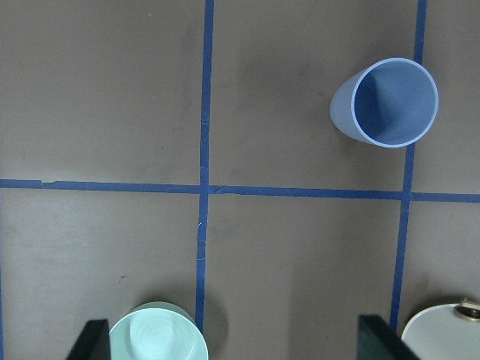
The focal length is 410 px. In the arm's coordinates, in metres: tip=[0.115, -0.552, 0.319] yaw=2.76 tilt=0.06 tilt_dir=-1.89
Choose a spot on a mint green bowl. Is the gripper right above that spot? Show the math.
Mint green bowl: at (159, 348)
Going straight down, the gripper lands at: (213, 213)
Error right in the picture ≈ -0.069 m
Error up in the picture ≈ -0.166 m
Picture right, in the arm's axes = (cos(yaw), sin(yaw)) = (cos(2.76), sin(2.76)) = (-0.928, 0.372)
Picture up, in the arm's axes = (-sin(yaw), cos(yaw)) = (-0.372, -0.928)
Move = error right × picture right + error up × picture up = -0.069 × (-0.928, 0.372) + (-0.166) × (-0.372, -0.928) = (0.126, 0.128) m
New position = tip + move = (0.115, -0.552) + (0.126, 0.128) = (0.241, -0.424) m
Length of the move = √(0.126² + 0.128²) = 0.180 m
Lined up (within 0.02 m)? 0.180 ≥ 0.02, so no
